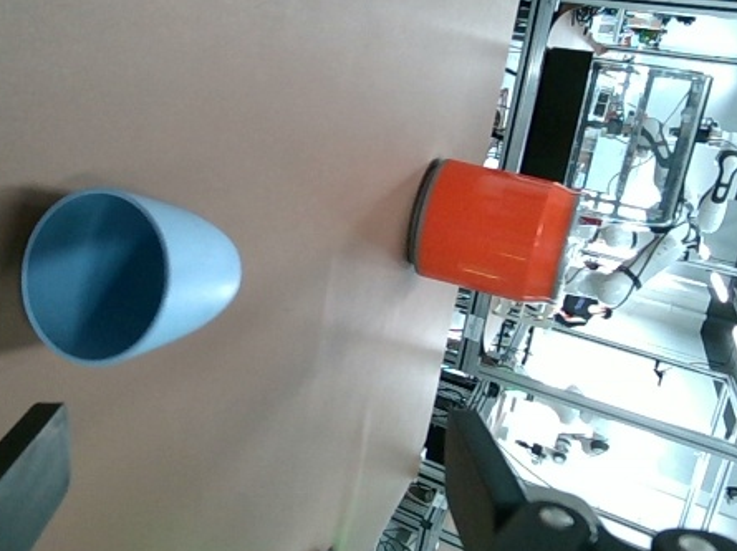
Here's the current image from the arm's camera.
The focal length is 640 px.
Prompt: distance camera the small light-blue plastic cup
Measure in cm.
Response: I'd say 33.8 cm.

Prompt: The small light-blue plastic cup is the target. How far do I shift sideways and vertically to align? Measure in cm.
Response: Jog 8.1 cm to the left and 1.1 cm up.

